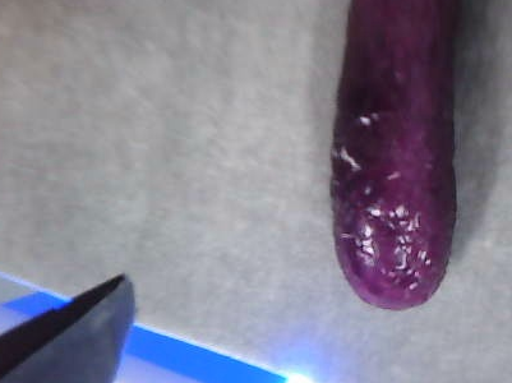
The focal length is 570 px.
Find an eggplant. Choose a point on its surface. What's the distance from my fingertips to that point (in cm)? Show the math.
Where the fingertips would meet: at (344, 316), depth ≈ 12.3 cm
Eggplant: at (400, 116), depth ≈ 16.6 cm
Forward = object depth - fingertip depth = 16.6 - 12.3 = 4.3 cm
Right of the fingertips ≈ 1.7 cm
Down from the fingertips ≈ -4.7 cm
Distance = √(forward² + right² + down²) = √(4.3² + 1.7² + (-4.7)²) = 6.6 cm
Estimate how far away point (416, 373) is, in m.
0.220
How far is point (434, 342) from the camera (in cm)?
21.6
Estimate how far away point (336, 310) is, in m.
0.226
